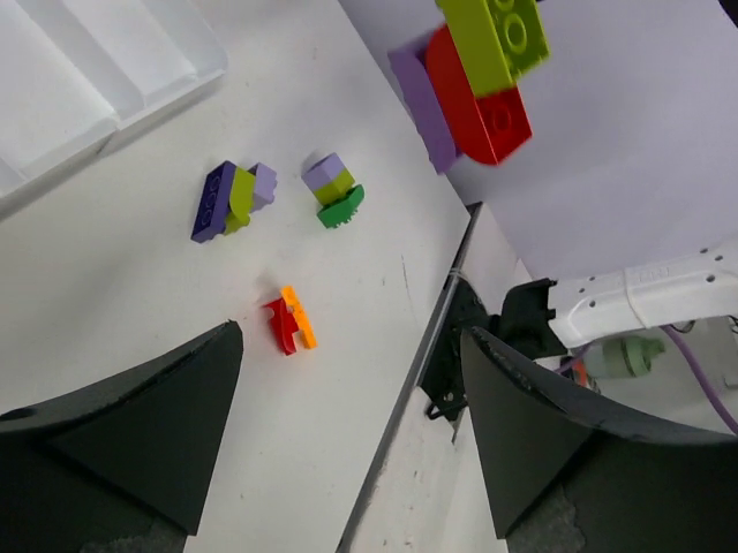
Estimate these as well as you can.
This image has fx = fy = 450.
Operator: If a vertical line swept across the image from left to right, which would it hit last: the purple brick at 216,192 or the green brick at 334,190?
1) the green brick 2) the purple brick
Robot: 1)
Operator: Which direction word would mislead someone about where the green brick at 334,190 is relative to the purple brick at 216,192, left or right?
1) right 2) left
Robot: 2)
